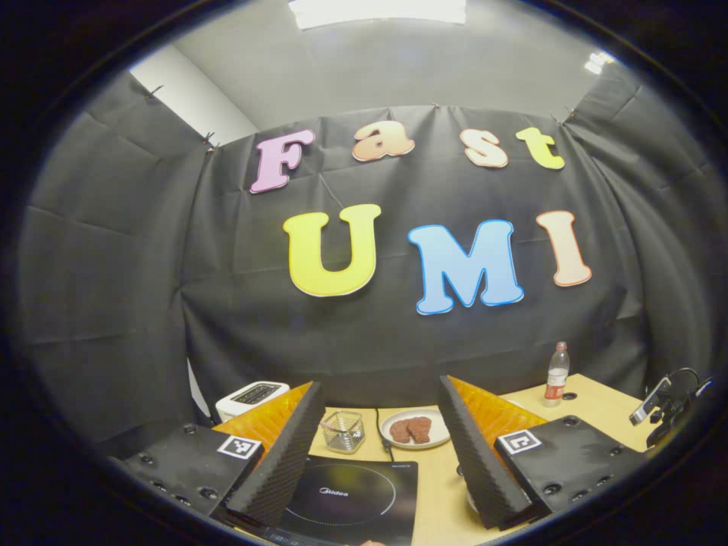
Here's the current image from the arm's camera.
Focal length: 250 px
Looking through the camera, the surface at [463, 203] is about 78.4 centimetres away.
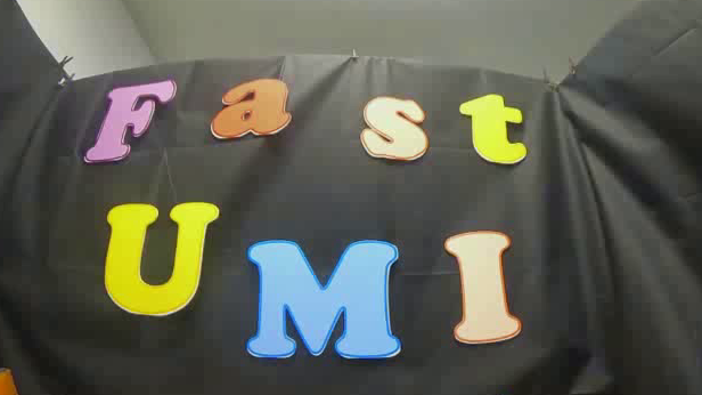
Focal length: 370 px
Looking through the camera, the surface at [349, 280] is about 84.4 centimetres away.
